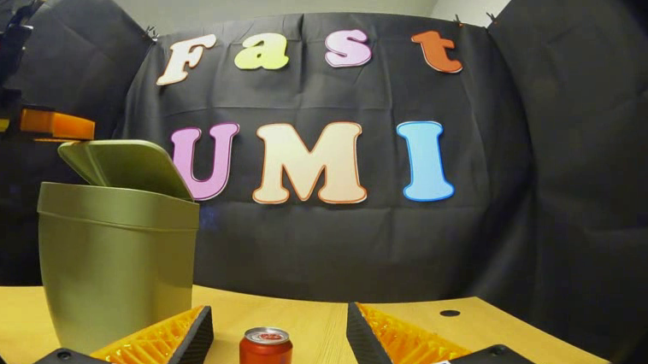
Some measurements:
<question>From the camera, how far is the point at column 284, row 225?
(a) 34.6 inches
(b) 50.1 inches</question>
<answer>(a) 34.6 inches</answer>
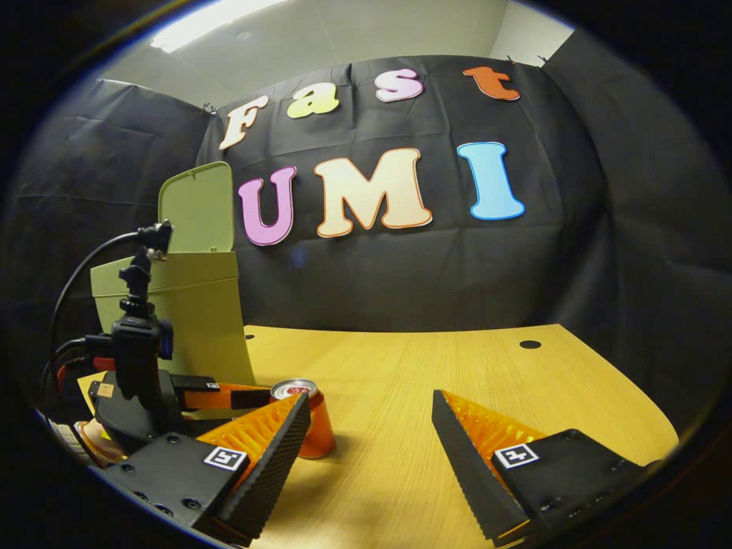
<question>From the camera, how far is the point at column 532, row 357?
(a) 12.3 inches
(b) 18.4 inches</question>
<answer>(b) 18.4 inches</answer>
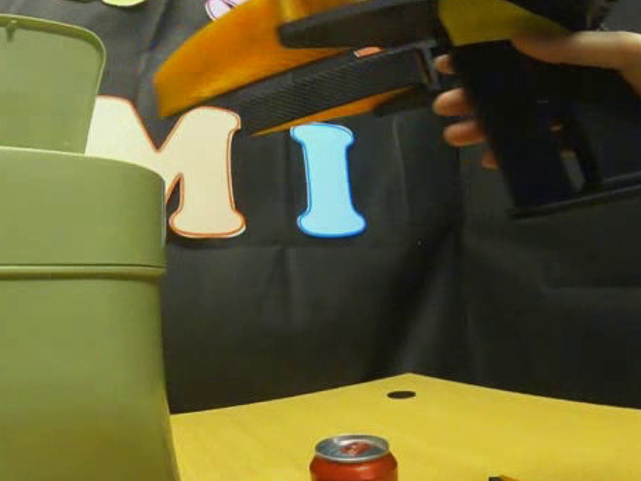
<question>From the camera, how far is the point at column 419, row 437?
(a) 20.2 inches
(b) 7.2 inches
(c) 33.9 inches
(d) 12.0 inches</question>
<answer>(a) 20.2 inches</answer>
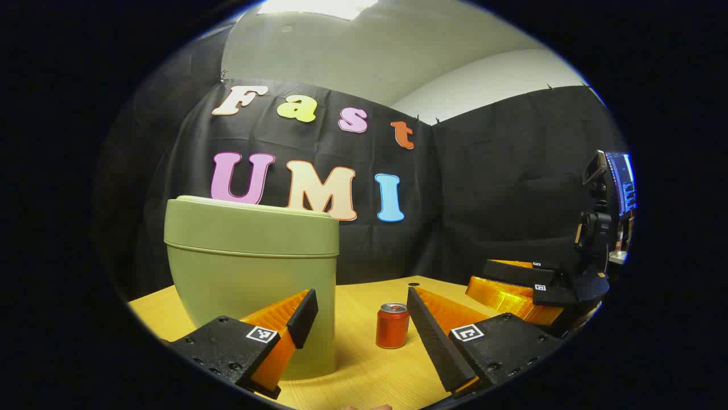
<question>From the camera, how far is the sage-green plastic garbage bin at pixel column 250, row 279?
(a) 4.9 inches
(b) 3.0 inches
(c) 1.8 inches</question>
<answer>(a) 4.9 inches</answer>
